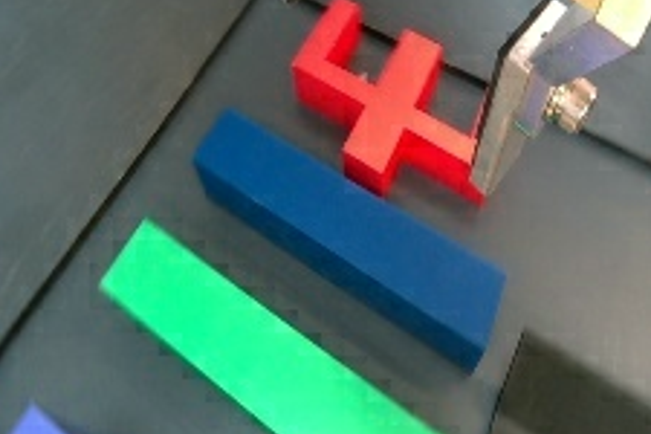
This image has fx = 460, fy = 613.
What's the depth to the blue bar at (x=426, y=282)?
Estimated at 254 millimetres.
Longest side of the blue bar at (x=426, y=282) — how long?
Best guess, 196 millimetres.
